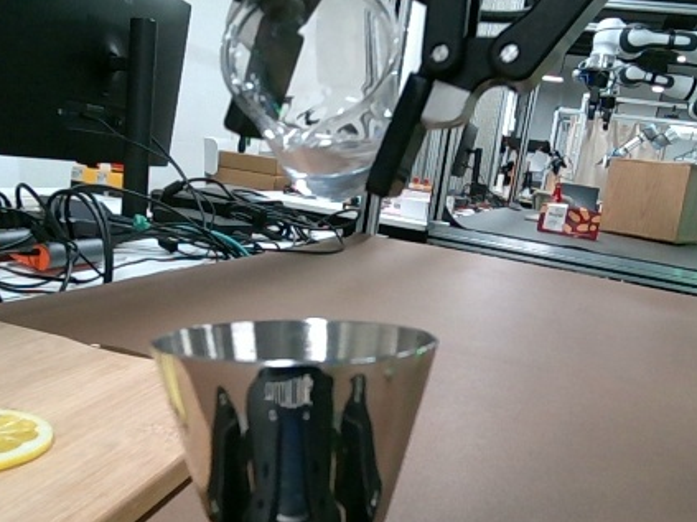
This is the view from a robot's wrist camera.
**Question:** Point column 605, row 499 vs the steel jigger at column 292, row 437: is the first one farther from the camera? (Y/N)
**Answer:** Y.

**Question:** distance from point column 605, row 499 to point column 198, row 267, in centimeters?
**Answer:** 60.6 centimetres.

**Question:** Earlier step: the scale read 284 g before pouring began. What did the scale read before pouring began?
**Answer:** The scale read 284 g before pouring began.

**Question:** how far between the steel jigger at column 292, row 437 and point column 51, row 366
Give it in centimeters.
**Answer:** 34.8 centimetres.

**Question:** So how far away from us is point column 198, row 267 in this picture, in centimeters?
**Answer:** 83.6 centimetres.

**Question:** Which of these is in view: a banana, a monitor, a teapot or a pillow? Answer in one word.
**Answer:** Monitor

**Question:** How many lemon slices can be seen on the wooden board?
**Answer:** Just one

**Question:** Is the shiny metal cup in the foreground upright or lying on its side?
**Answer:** The shiny metal cup is standing upright.

